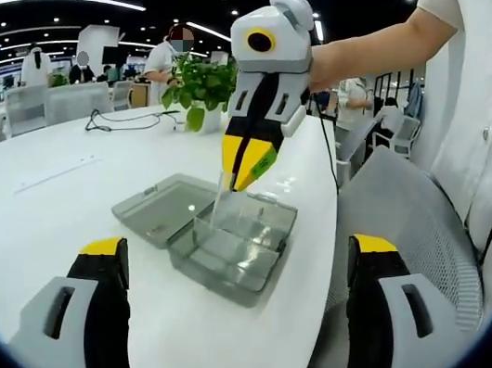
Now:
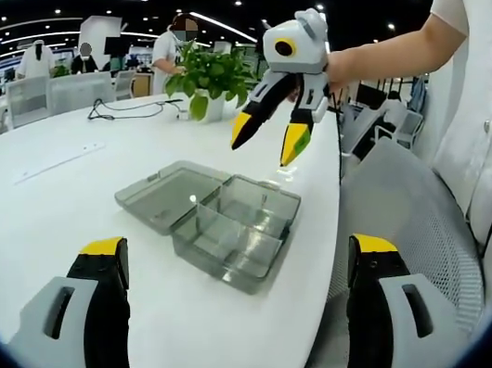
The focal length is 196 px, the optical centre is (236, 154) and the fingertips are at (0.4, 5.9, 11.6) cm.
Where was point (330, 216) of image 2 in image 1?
[328, 228]
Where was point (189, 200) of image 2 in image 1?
[188, 211]
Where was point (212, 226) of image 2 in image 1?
[208, 240]
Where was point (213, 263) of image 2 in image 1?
[210, 277]
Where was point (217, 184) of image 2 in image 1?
[214, 198]
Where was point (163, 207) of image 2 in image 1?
[160, 221]
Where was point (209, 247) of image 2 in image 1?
[206, 261]
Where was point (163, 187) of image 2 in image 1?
[160, 200]
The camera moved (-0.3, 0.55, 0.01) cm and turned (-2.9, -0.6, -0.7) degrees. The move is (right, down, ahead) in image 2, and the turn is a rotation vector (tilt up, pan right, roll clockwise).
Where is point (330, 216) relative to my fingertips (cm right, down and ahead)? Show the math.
Match in image 1: (328, 228)
Lens distortion: too large to triangulate
Depth by eye ≈ 31.2 cm
Right of the camera ≈ 17.2 cm
Down from the camera ≈ 11.3 cm
From the fingertips = (right, down, depth) - fingertips = (17.2, 11.3, 31.2) - (0.4, 5.9, 11.6) = (16.8, 5.4, 19.6) cm
Between the fingers? no
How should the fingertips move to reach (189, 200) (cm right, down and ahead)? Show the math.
Match in image 1: (188, 211)
Lens distortion: small
With the camera's turn undone = (188, 211) rotated by (2.9, 0.6, 0.7) degrees = (190, 200)
Disparity in x = 190 - 189 = 1 px, too small to triangulate
Depth by eye ≈ 27.6 cm
Right of the camera ≈ -6.8 cm
Down from the camera ≈ 6.8 cm
From the fingertips = (right, down, depth) - fingertips = (-6.8, 6.8, 27.6) - (0.4, 5.9, 11.6) = (-7.2, 0.9, 16.0) cm
Between the fingers? no
